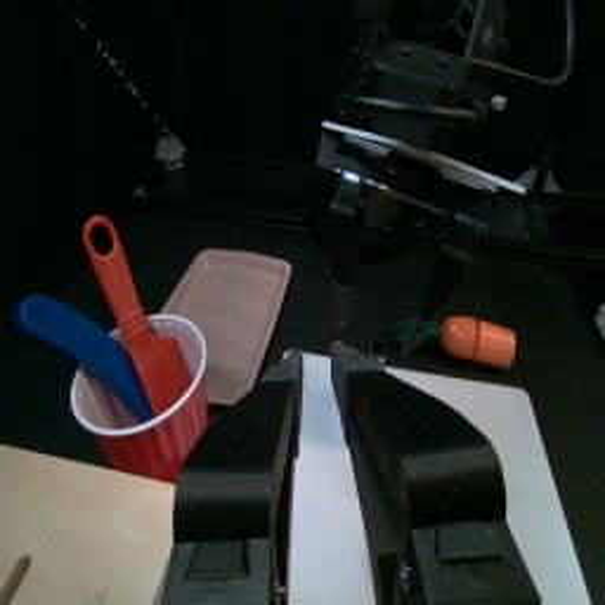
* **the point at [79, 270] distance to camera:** 21 inches
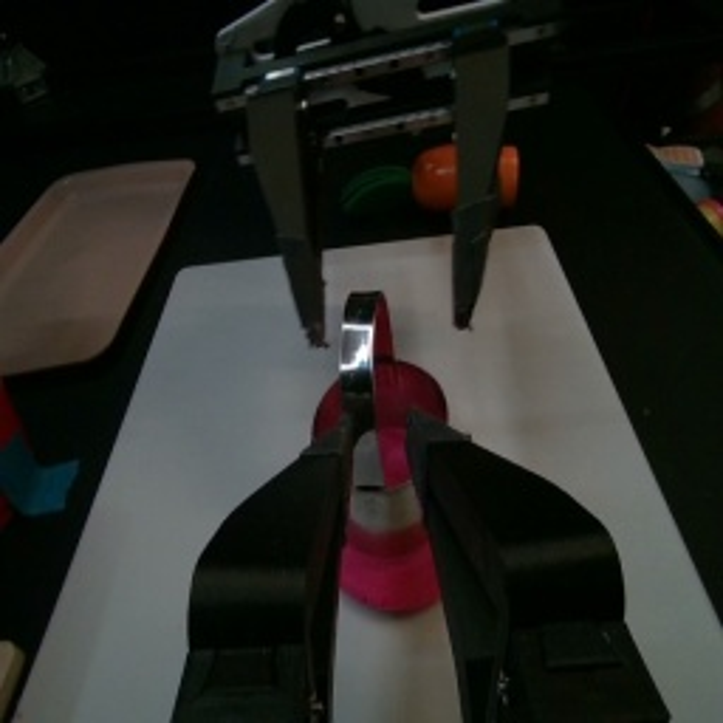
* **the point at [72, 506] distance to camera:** 8 inches
